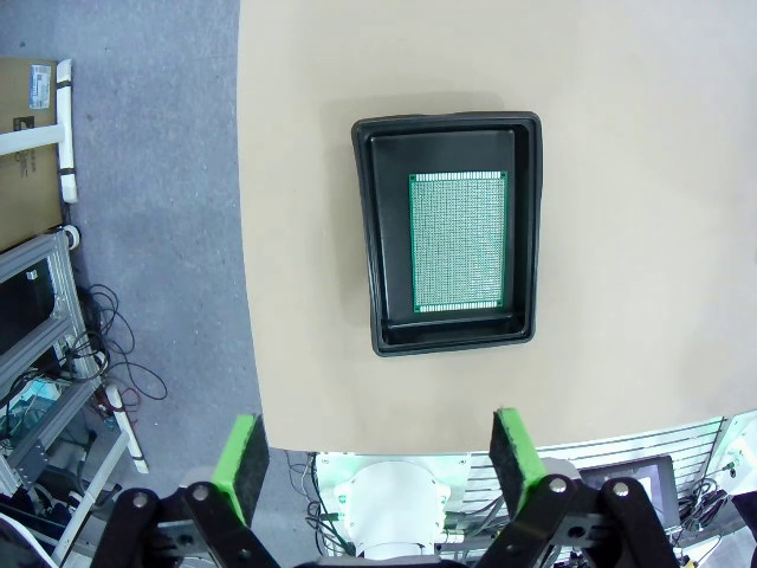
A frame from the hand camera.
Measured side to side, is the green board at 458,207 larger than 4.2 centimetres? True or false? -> True
